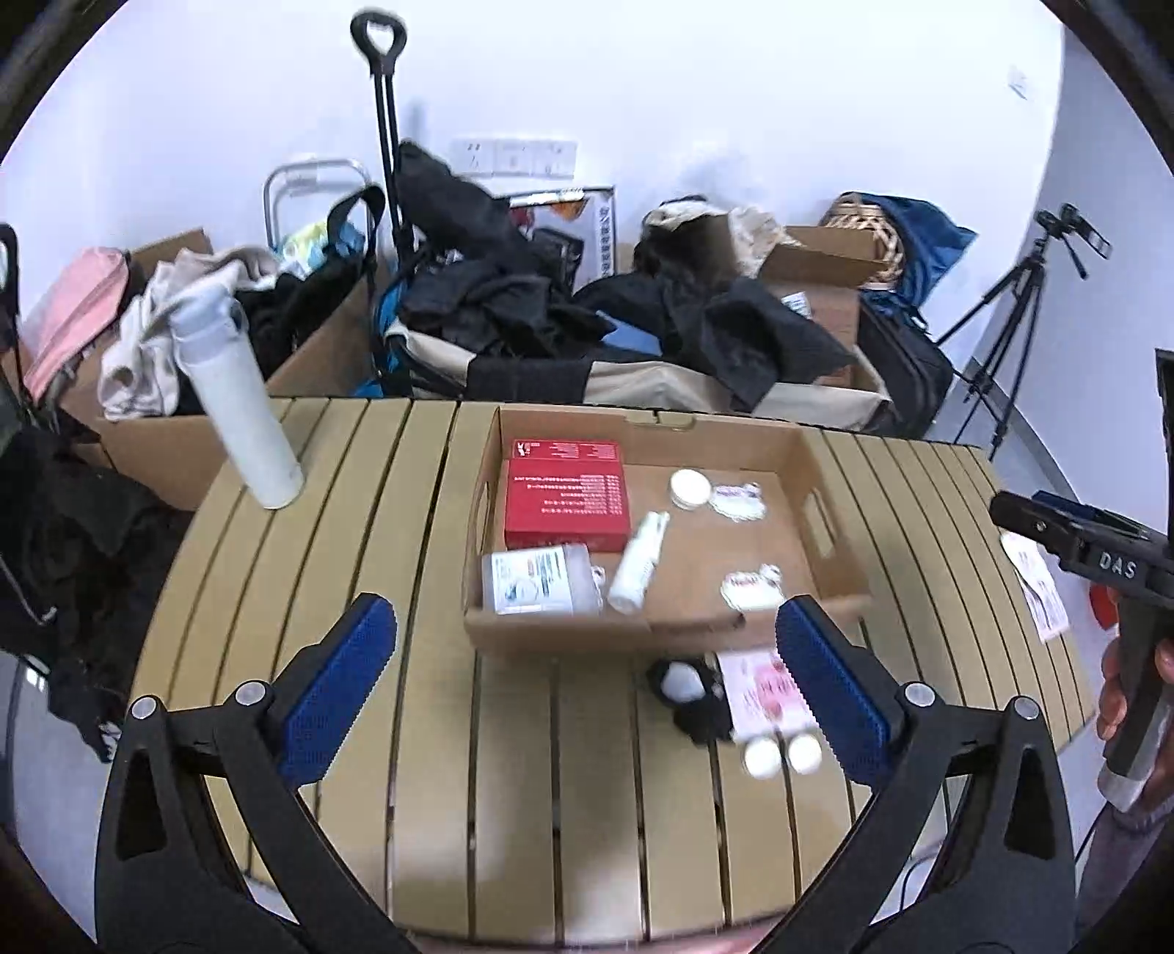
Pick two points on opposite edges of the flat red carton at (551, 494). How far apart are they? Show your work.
Actual size: about 10.3 cm
Endpoints: (506, 493), (627, 497)
Apparent size = sqrt((627 - 506)^2 + (497 - 493)^2) = 121 px
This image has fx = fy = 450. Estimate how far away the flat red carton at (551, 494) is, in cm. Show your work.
Distance from the camera = focal length * actual size / apparent size = 450 * 10.3 / 121 = 38.3 cm
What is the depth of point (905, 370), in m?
0.567
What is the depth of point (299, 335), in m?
0.570
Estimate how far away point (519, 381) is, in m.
0.574
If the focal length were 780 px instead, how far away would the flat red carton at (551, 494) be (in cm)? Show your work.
Distance from the camera = focal length * actual size / apparent size = 780 * 10.3 / 121 = 66.4 cm
